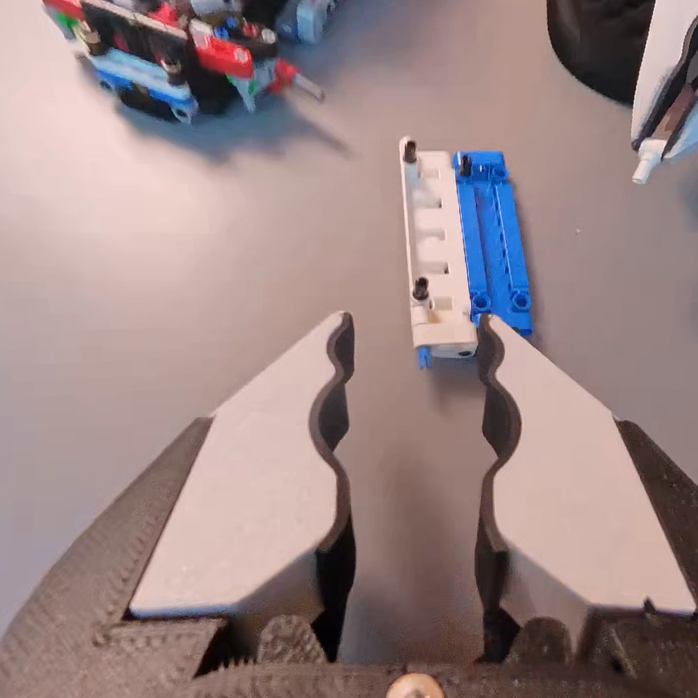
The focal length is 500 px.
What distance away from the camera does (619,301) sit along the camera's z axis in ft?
0.66

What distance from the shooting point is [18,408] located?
0.18 meters

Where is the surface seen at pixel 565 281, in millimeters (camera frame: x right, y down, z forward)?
(95, -29, 205)

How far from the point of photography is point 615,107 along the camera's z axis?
0.25 metres

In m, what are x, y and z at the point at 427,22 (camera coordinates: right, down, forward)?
(0.044, -0.172, 0.266)

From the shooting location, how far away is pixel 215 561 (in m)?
0.07

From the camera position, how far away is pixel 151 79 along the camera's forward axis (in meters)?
0.21

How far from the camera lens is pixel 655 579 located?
0.197 ft

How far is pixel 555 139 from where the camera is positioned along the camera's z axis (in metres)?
0.24

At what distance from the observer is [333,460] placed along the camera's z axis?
0.296 ft

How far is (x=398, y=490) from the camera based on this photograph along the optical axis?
168mm

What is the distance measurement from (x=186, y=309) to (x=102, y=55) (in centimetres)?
10.7

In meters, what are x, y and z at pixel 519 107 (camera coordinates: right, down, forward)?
(0.088, -0.122, 0.245)
